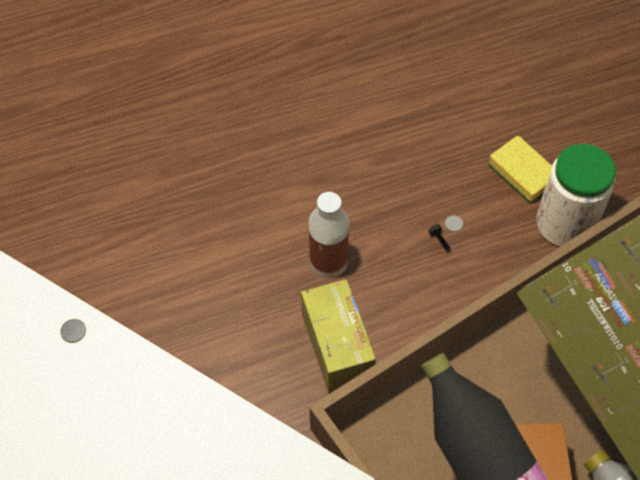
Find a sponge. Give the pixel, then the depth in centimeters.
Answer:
(521, 168), 160.0 centimeters

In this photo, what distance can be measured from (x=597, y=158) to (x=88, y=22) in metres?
0.826

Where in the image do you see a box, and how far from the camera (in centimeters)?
(336, 333), 142.3 centimeters

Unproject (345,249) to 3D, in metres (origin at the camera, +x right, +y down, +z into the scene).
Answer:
(0.034, 0.013, 1.497)

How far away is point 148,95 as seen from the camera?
1700 millimetres

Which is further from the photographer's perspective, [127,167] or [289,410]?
[127,167]

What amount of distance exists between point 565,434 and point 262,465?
0.609 meters

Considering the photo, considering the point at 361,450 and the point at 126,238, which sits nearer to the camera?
the point at 361,450

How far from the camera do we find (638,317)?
1.271 m

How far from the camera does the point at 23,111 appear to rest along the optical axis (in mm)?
1686

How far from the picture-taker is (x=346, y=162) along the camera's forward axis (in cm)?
163.8

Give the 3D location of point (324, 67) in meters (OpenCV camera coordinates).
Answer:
(0.007, -0.266, 1.727)

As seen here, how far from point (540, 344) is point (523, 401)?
86 millimetres

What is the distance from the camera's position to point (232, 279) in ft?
5.057

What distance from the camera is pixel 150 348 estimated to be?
3.251 feet

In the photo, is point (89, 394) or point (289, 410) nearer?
point (89, 394)

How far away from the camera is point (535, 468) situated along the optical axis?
1251 millimetres

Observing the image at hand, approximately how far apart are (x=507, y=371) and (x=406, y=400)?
5.50 inches

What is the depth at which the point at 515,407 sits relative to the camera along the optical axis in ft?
4.735
